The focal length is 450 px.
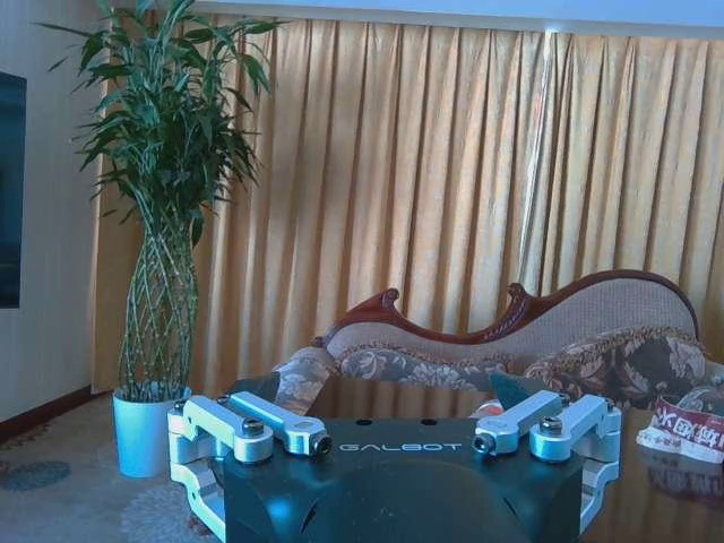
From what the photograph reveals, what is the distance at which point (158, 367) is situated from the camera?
6.721ft

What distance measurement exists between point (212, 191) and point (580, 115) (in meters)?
2.029

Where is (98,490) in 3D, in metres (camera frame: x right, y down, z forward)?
(-1.082, 0.871, 1.807)

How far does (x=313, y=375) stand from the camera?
64.50 inches

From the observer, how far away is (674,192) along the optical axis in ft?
8.082

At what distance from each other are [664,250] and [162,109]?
8.712 feet

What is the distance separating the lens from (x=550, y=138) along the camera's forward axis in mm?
2485

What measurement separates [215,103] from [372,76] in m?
0.959

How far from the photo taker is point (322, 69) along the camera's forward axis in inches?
100.48

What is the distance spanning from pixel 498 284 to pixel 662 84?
1.429 metres

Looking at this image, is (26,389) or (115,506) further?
(26,389)

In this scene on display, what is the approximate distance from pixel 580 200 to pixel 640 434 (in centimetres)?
211.0

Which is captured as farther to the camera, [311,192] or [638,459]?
[311,192]

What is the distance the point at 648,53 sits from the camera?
245.0 centimetres

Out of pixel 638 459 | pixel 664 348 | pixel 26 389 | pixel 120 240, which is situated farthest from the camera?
pixel 120 240

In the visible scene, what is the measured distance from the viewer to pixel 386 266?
2595 millimetres

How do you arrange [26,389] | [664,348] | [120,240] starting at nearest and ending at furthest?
[664,348]
[26,389]
[120,240]

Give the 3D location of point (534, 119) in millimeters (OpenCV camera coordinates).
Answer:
(955, -885, 2478)

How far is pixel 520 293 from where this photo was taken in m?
2.026

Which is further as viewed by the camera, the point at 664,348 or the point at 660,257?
the point at 660,257

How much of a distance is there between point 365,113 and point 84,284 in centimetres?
193.0

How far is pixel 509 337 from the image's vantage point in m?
2.008

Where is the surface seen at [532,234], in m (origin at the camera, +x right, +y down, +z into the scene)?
(0.950, -0.241, 2.506)
